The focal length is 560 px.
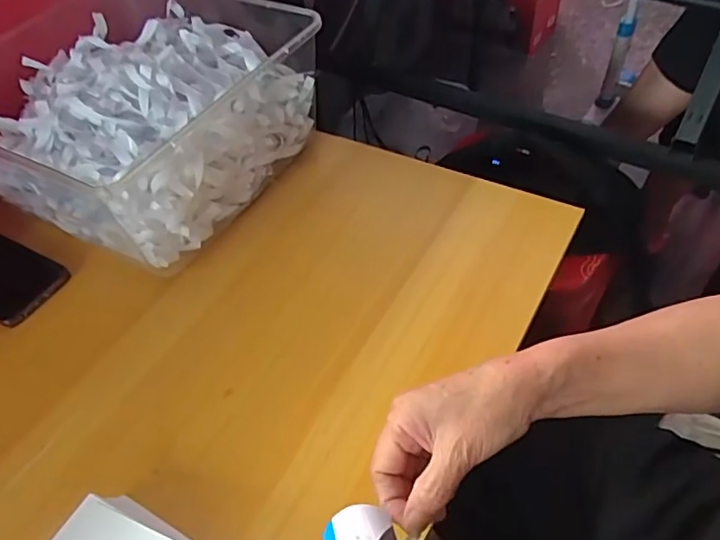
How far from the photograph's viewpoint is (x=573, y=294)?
0.659 m

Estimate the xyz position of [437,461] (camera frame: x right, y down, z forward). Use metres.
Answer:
(0.045, 0.110, 0.313)

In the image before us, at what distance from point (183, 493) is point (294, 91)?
1.360ft

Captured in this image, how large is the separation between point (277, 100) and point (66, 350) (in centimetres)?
32.8

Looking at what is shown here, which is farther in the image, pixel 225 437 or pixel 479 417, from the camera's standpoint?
pixel 225 437

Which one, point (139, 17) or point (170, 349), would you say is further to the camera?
point (139, 17)

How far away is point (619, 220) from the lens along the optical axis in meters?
0.735

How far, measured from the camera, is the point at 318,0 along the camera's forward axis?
121.4cm

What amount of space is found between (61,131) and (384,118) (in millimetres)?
857

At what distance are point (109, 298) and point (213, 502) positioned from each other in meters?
0.235

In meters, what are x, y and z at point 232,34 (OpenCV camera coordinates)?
(-0.137, -0.254, 0.632)

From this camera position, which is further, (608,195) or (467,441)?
(608,195)

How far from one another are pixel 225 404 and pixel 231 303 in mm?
101

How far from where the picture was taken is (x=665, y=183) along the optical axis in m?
0.709

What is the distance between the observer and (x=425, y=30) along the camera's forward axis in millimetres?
1574

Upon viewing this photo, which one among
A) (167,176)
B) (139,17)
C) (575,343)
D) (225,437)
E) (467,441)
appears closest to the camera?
(467,441)

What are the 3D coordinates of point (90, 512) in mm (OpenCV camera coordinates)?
(-183, 166, 385)

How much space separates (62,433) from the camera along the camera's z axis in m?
0.473

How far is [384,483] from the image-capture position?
0.331 meters

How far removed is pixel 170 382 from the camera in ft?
1.611

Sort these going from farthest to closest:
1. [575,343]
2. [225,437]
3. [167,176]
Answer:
[167,176], [225,437], [575,343]

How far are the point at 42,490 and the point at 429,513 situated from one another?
1.038 feet

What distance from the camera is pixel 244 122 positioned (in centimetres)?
57.6
